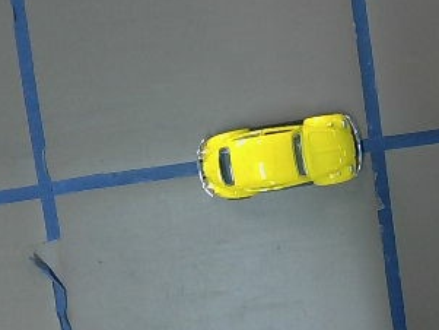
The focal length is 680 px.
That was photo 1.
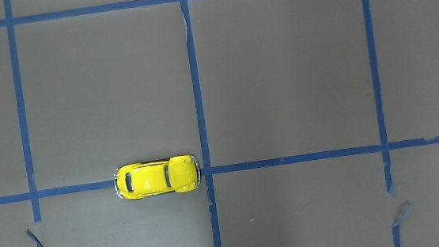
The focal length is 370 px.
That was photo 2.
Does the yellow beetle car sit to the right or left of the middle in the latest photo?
left
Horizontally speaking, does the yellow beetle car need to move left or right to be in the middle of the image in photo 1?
left
